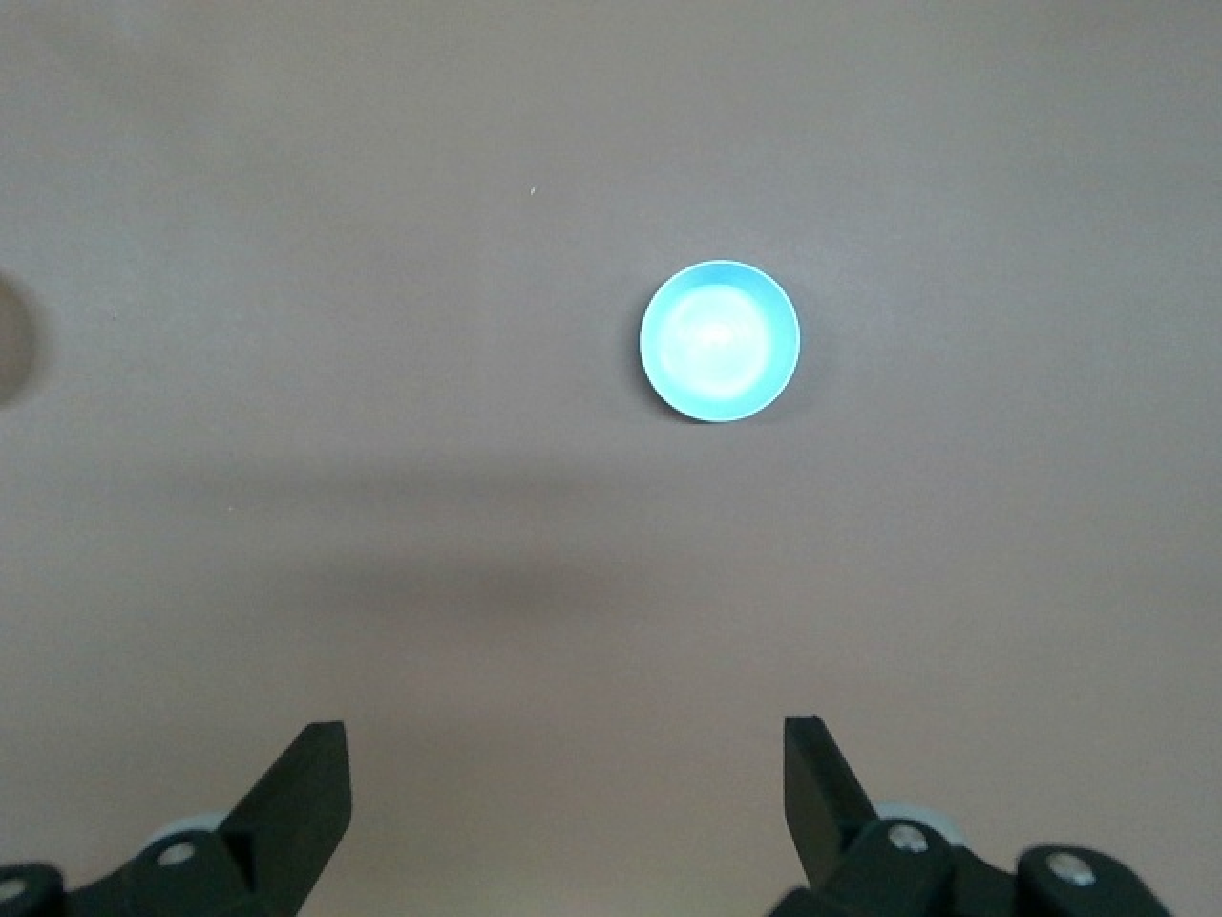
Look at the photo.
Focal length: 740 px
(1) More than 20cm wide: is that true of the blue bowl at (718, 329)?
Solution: No.
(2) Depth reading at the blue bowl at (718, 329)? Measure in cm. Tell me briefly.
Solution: Around 59.0cm.
